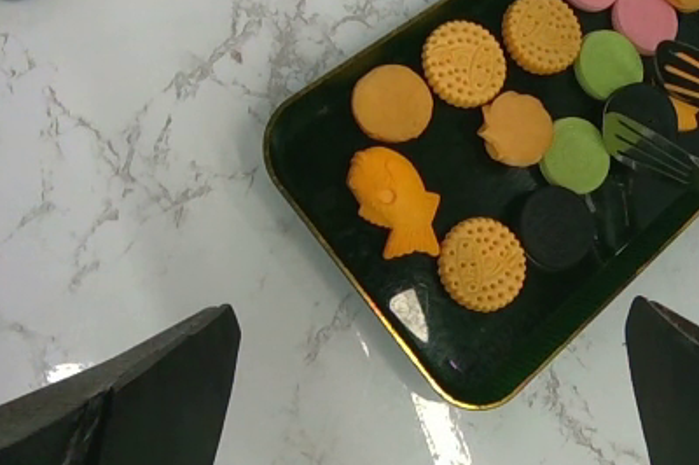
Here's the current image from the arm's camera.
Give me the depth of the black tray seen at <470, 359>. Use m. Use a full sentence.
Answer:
The camera sees the black tray seen at <470, 359> at a depth of 0.356 metres.
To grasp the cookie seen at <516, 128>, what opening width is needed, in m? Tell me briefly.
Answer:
The cookie seen at <516, 128> measures 0.038 metres across.
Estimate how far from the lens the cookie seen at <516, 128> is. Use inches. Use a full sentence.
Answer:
The distance from the camera to the cookie seen at <516, 128> is 14.5 inches.
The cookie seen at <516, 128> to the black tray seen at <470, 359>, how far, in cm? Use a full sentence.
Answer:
The distance of the cookie seen at <516, 128> from the black tray seen at <470, 359> is about 12.5 centimetres.
